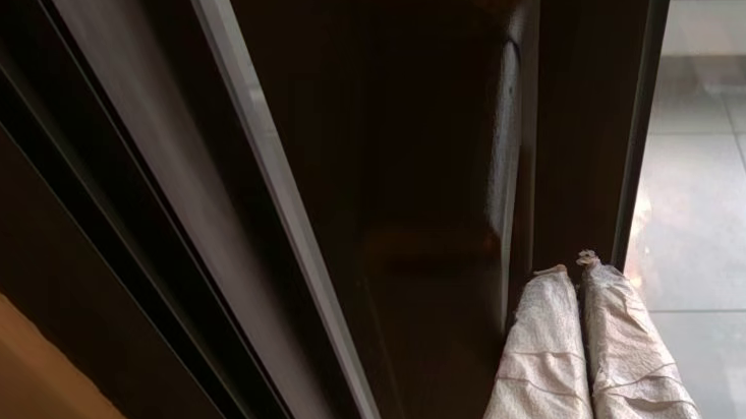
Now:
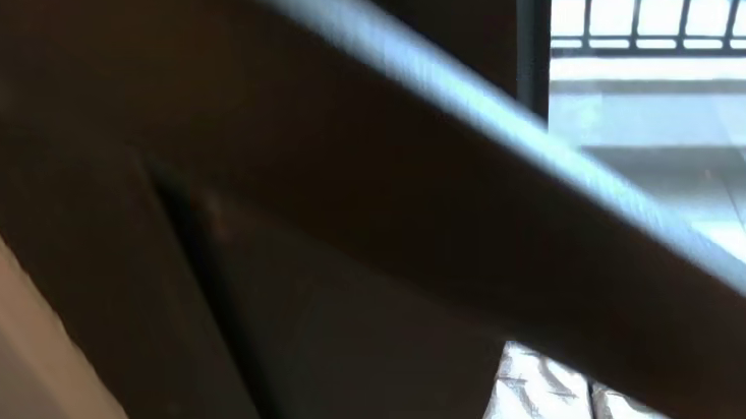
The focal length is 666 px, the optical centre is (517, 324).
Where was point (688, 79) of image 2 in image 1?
out of view
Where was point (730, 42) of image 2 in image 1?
out of view
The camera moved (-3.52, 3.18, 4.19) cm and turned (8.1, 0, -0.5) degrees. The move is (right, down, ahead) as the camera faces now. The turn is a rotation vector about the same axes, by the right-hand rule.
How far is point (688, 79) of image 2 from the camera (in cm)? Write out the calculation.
Match in image 1: out of view, so can't triangulate
Estimated depth ≈ 186.1 cm
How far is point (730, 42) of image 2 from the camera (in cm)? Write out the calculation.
Match in image 1: out of view, so can't triangulate
Estimated depth ≈ 188.8 cm
